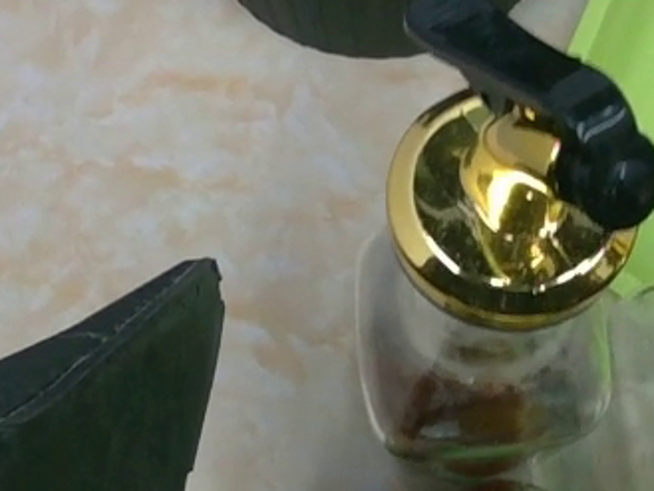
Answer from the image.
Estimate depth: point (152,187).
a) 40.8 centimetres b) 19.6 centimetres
a
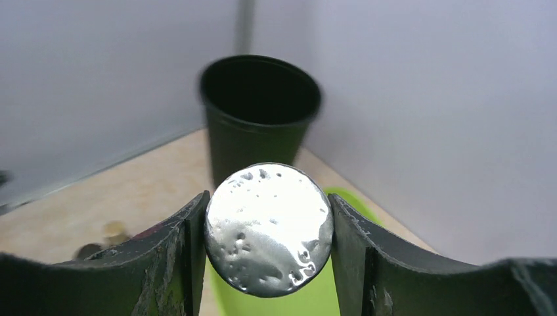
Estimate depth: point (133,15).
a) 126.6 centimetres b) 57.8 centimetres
b
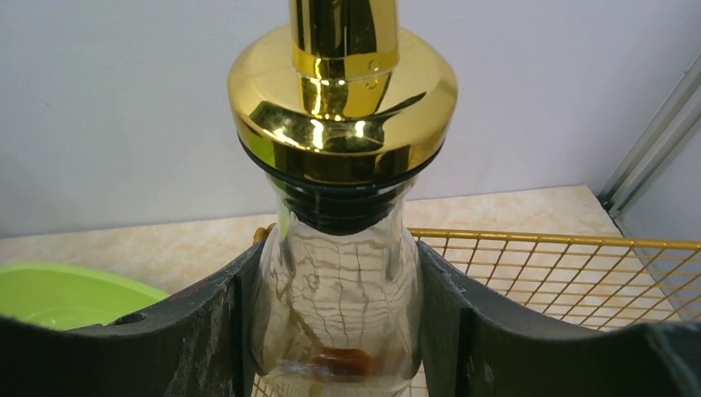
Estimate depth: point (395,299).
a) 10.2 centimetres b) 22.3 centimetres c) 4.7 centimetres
a
